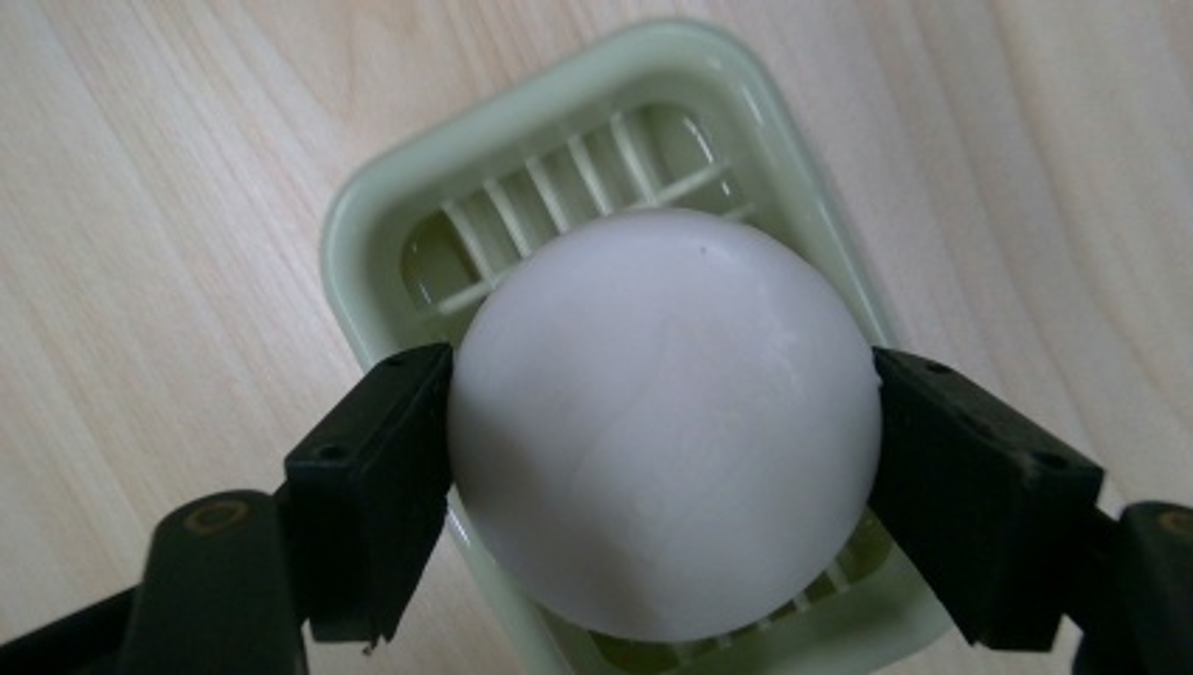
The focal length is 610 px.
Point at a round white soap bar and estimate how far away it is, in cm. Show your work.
Pixel: (665, 414)
Edges: (665, 212), (665, 639)
Span in pixels = 639 - 212 = 427 px
True span ≈ 5.2 cm
Distance = focal length · true span / span in pixels = 610 · 5.2 / 427 = 7.4 cm
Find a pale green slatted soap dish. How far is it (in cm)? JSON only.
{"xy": [651, 125], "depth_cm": 11.7}
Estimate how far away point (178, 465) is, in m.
0.143
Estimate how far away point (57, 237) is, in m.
0.138
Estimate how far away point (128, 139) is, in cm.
13.6
